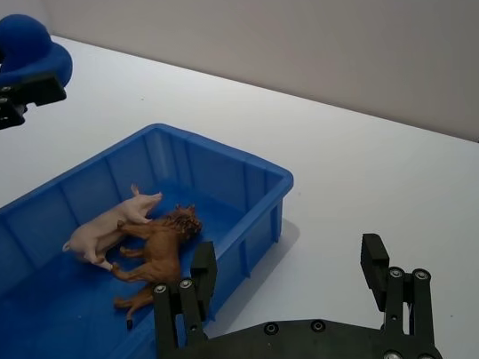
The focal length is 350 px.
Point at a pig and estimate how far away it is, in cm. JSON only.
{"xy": [91, 240], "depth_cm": 29.7}
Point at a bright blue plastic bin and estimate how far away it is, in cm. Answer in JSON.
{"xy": [58, 320], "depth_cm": 27.1}
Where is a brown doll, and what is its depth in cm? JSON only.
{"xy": [166, 233], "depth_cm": 31.7}
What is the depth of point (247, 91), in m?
0.608
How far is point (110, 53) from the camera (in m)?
0.739
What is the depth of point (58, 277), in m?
0.300
